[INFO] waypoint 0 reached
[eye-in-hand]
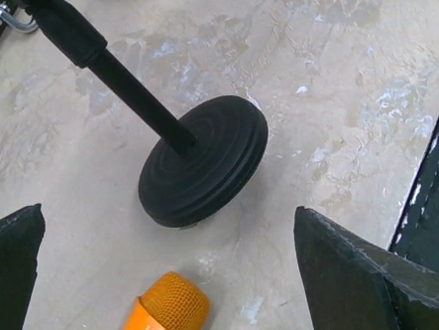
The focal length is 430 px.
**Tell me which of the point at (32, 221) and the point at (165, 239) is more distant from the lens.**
the point at (165, 239)

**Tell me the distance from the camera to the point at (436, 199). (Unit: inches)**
13.0 inches

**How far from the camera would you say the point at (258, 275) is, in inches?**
12.8 inches

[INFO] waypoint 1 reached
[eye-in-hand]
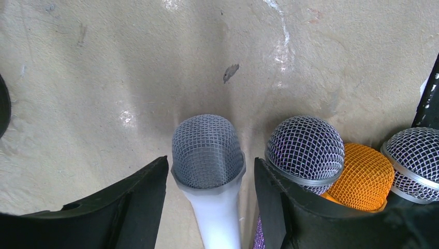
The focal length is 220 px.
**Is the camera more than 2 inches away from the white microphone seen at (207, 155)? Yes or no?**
yes

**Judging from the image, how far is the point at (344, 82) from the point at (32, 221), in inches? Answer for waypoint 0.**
12.0 inches

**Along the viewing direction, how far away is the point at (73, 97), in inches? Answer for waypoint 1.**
5.8 inches

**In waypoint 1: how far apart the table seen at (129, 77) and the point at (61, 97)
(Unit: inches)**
1.9 inches

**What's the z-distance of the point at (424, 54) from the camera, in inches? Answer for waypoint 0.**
14.7 inches

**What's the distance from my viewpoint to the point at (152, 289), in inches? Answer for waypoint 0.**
11.2 inches

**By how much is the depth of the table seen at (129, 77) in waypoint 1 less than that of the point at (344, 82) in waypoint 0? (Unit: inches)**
8.9 inches

